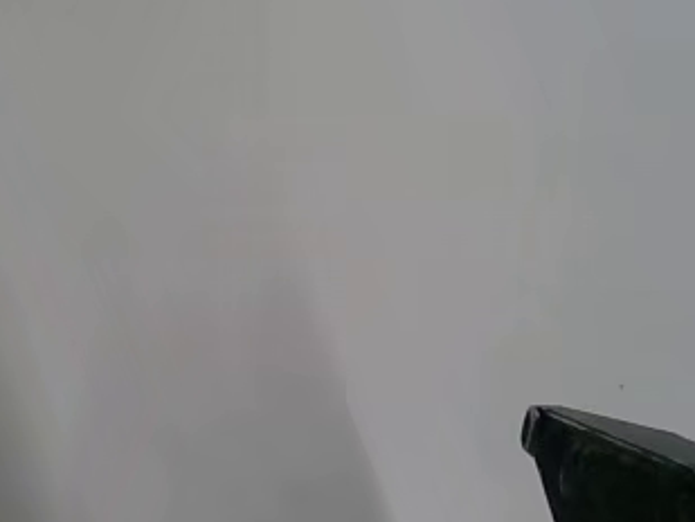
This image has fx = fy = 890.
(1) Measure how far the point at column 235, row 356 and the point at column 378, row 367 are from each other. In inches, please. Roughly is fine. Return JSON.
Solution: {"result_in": 1}
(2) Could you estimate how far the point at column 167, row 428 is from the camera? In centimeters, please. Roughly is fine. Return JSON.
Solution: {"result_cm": 13}
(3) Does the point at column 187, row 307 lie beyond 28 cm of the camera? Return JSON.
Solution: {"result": false}
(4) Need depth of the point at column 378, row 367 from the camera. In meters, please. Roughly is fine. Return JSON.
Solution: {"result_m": 0.15}
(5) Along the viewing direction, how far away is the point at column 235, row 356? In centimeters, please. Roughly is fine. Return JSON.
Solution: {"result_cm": 14}
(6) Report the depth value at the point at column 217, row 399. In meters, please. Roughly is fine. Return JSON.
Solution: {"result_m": 0.14}
